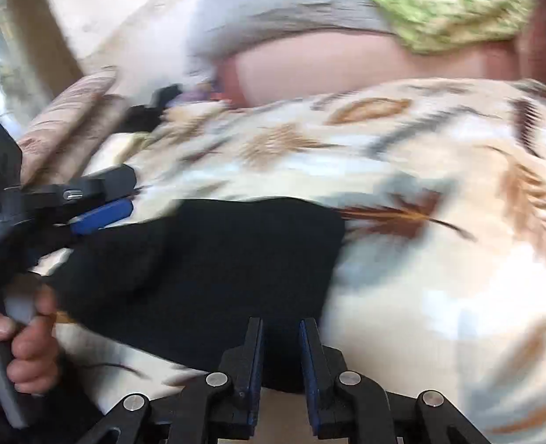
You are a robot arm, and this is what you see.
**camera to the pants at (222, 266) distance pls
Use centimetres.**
19.3

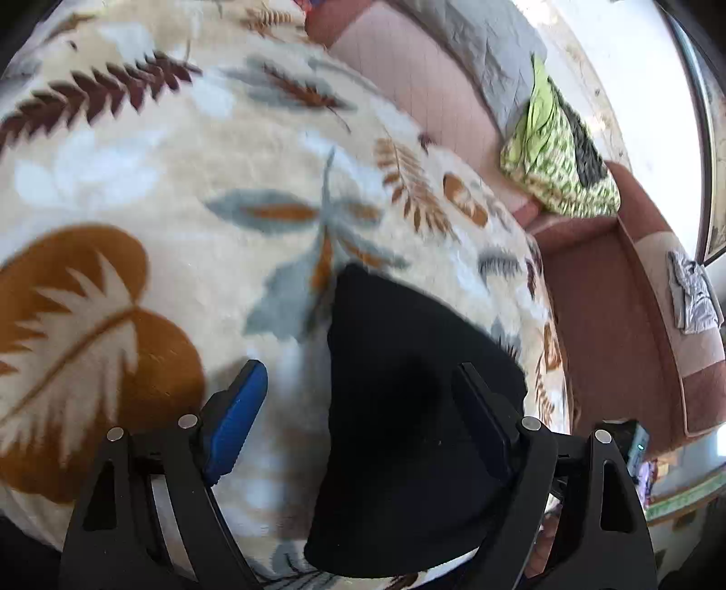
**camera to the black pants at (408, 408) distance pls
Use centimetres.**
13.4

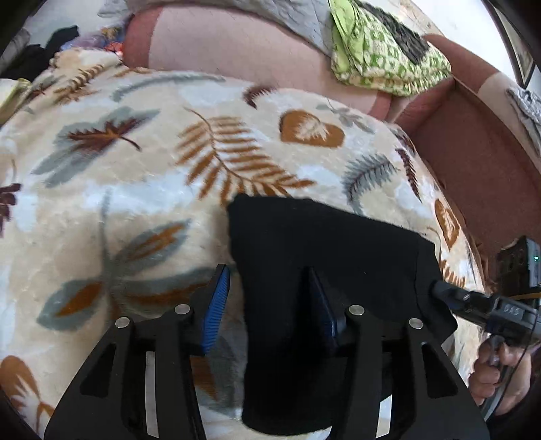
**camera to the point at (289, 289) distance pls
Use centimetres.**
12.3

